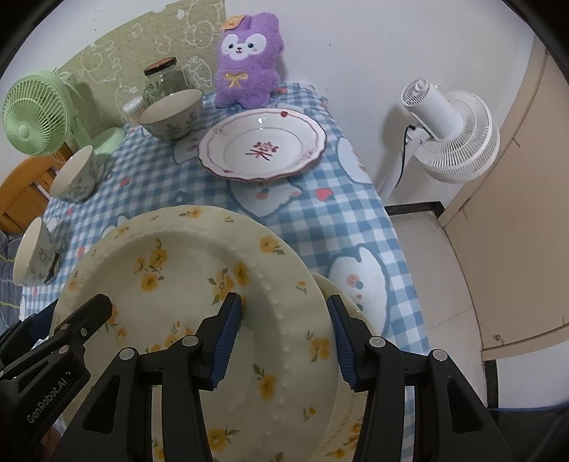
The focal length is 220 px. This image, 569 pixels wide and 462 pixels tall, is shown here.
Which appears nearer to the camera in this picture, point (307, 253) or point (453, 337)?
point (307, 253)

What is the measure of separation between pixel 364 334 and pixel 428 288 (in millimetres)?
1105

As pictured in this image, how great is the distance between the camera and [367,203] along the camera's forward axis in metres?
0.252

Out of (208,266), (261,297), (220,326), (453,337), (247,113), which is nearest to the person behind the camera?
(220,326)

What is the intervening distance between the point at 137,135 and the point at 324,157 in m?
0.412

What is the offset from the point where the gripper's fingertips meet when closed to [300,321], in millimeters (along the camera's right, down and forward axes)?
(7, 0, -29)

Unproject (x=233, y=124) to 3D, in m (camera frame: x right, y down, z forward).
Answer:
(-0.079, -0.190, 0.305)

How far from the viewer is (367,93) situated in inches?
18.62

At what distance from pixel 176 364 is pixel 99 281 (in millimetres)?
119

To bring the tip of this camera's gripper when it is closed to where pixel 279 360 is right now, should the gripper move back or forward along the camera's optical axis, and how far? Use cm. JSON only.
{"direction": "back", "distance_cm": 3.7}

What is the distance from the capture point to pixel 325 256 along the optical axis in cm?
22.3

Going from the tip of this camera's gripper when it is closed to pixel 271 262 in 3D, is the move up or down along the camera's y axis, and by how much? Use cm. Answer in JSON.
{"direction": "up", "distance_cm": 2.6}

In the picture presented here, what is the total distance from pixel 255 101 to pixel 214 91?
0.161 m

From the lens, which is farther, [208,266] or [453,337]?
[453,337]

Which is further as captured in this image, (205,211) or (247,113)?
(247,113)

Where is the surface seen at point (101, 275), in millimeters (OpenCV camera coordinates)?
(-136, 24, 121)

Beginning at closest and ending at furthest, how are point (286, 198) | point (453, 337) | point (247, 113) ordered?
point (286, 198) < point (247, 113) < point (453, 337)

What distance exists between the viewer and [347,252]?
0.732 feet

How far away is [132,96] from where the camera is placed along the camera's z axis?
354mm

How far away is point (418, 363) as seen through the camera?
64 millimetres

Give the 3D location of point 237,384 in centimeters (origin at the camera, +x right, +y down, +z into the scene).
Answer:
(-2.5, 7.7, 10.1)

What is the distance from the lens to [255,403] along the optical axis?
0.293 feet

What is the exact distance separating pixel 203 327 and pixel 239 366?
1.63 inches

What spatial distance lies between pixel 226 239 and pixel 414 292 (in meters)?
0.196

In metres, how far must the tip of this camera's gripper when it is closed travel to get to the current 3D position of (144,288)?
0.103

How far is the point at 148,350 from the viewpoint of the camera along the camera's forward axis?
11.5 cm

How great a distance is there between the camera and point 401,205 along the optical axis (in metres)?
1.025
